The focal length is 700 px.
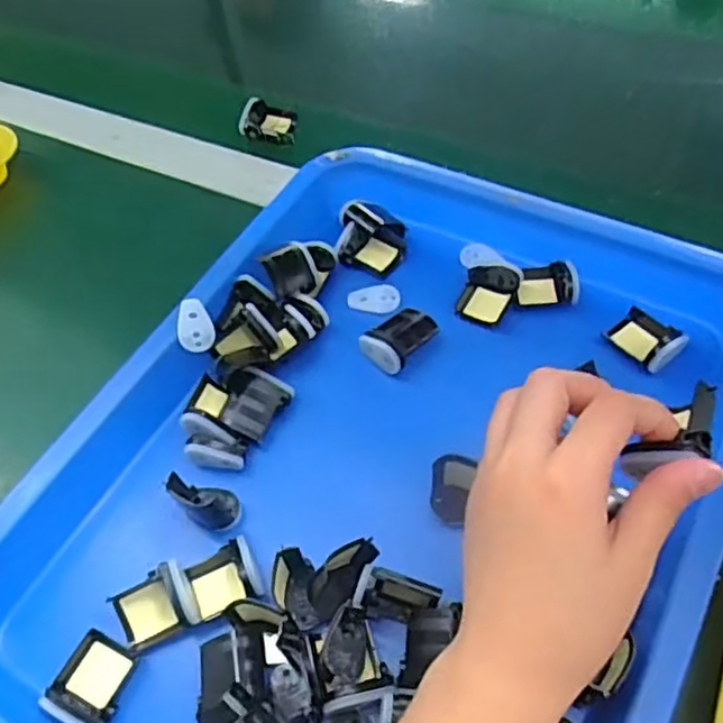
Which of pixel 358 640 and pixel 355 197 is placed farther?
pixel 355 197

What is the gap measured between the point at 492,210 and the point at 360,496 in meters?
0.226

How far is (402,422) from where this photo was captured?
0.436 metres

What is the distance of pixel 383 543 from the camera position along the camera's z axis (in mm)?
389

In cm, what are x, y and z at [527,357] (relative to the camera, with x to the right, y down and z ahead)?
(10.5, -0.2, 44.7)

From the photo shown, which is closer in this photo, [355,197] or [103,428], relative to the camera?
[103,428]

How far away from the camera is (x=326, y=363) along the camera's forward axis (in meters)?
0.465

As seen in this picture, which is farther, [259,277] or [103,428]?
[259,277]

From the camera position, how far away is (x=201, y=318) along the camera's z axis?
45.2 cm

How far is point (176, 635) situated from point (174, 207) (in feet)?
1.178

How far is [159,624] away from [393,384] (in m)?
0.195

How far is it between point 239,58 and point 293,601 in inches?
37.65

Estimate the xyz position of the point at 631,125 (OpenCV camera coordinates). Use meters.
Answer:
(0.229, -0.201, 0.598)

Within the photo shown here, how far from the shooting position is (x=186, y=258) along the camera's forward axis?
585 mm

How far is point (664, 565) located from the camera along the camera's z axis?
1.146 feet

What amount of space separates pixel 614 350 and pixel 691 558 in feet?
0.466

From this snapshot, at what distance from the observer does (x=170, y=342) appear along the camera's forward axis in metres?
0.441

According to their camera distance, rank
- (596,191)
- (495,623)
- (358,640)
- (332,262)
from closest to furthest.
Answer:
(495,623) → (358,640) → (332,262) → (596,191)

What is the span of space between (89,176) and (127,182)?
1.33 inches

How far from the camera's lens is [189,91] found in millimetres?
1182

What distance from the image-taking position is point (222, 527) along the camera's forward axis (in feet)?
1.320

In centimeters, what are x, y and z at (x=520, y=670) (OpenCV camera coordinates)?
(5.5, 10.6, 24.2)

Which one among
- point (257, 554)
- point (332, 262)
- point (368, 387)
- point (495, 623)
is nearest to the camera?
point (495, 623)
